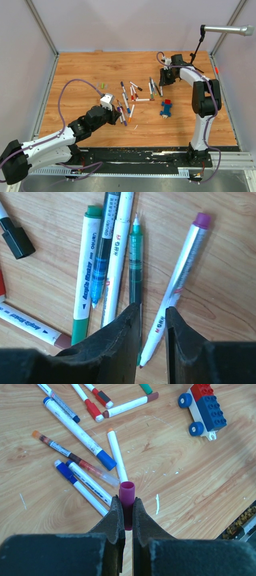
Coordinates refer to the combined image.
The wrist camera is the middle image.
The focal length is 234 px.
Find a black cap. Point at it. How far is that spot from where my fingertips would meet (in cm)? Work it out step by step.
Where the fingertips would meet: pixel (151, 309), depth ≈ 14.9 cm
Black cap: pixel (18, 242), depth ≈ 18.6 cm
Ahead = object depth − fingertip depth = 18.6 − 14.9 = 3.7 cm
Right of the fingertips ≈ -10.9 cm
Down from the fingertips ≈ -4.9 cm
Distance = √(ahead² + right² + down²) = √(3.7² + (-10.9)² + (-4.9)²) = 12.5 cm
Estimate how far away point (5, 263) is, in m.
0.213
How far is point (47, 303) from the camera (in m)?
0.214
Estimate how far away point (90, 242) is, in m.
0.167
